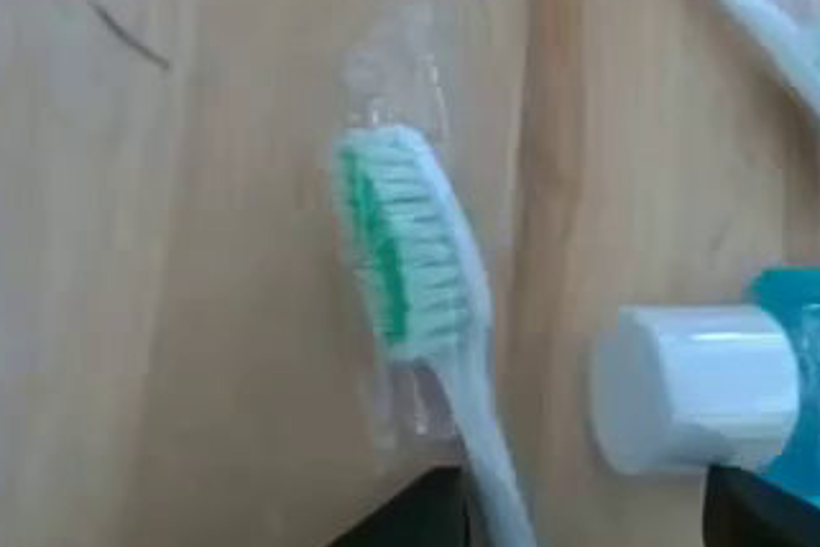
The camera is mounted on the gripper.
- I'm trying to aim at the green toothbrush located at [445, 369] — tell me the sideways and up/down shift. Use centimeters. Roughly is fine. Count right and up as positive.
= -2, +2
